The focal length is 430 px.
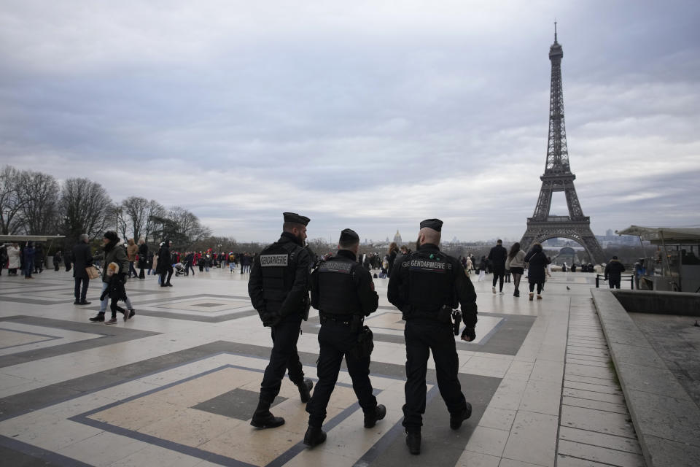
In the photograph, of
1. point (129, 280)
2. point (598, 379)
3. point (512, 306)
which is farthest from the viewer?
point (129, 280)

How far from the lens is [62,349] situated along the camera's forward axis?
20.0 feet

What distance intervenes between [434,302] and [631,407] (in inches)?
70.5

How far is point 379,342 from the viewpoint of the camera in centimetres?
676

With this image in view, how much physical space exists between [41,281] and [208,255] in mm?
15807

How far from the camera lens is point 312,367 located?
210 inches

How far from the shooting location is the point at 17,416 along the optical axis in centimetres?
377

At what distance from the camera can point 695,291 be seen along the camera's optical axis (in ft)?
41.9

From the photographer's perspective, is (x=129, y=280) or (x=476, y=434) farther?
(x=129, y=280)

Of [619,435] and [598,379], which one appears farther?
[598,379]

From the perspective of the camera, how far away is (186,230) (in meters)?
72.6

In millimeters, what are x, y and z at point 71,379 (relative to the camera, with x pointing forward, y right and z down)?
(4809, -3132, 1638)

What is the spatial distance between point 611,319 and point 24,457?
7.59 meters

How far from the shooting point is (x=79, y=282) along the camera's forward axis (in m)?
10.6

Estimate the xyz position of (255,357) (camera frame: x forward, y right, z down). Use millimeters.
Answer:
(5762, -1274, 1668)

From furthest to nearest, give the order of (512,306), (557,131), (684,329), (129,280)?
(557,131) → (129,280) → (512,306) → (684,329)

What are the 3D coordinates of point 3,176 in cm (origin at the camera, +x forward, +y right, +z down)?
(4653, -3778, -616)

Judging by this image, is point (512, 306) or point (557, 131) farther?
point (557, 131)

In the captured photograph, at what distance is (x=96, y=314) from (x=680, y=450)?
9.90m

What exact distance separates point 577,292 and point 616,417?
1195cm

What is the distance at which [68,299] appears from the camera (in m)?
11.4

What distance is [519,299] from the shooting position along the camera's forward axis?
12164mm

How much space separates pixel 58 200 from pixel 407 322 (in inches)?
2336
